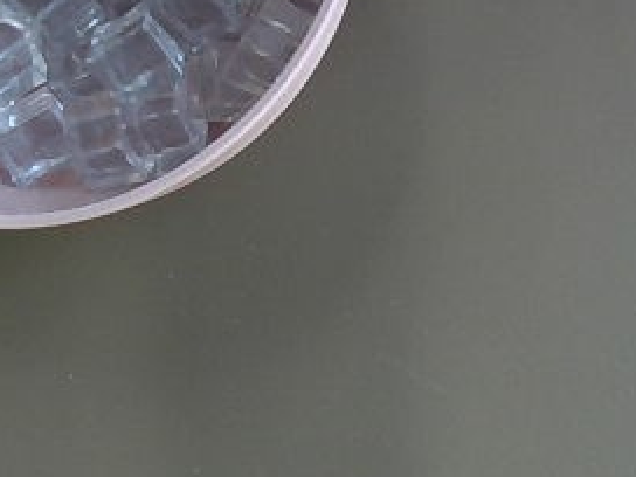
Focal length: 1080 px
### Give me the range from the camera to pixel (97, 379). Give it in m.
0.397 m

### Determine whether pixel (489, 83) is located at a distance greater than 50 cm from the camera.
No

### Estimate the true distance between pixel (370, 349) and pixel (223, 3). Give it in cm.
12.8 cm

